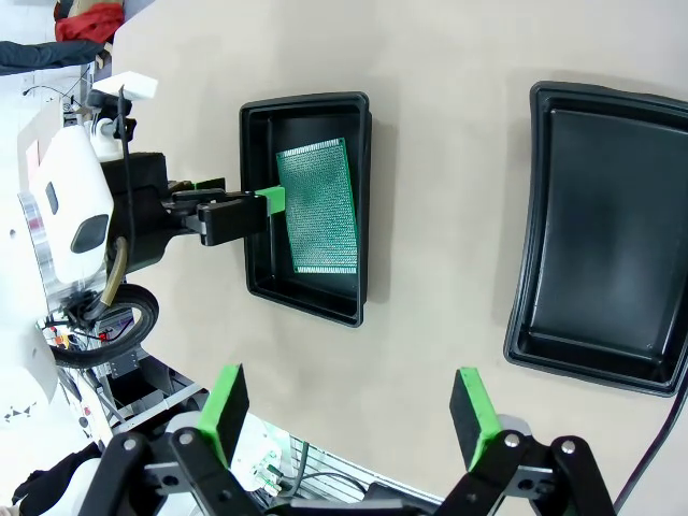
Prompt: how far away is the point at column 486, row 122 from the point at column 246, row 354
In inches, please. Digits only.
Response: 15.0

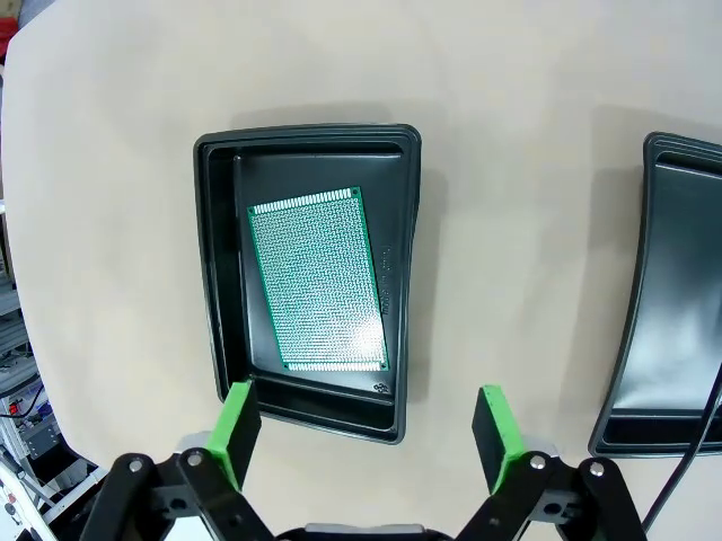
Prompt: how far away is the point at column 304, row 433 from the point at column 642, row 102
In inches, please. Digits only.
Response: 12.9

